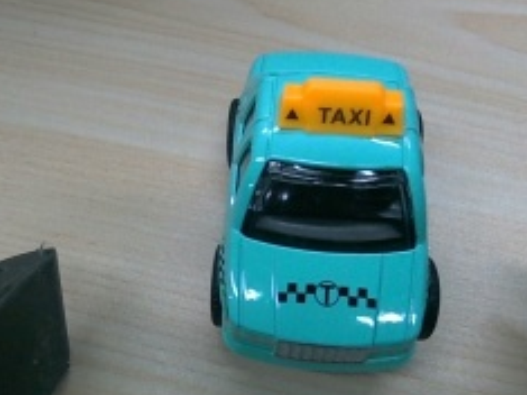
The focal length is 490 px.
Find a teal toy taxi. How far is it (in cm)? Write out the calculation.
Position in the image: (326, 281)
Edge pixels: (325, 54), (325, 369)
Apparent size = 369 − 54 = 315 px
Actual size ≈ 5.4 cm
Distance from the camera = focal length × actual size / apparent size = 490 × 5.4 / 315 = 8.4 cm
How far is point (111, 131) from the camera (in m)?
0.125
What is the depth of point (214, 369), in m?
0.097
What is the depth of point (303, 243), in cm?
8.2
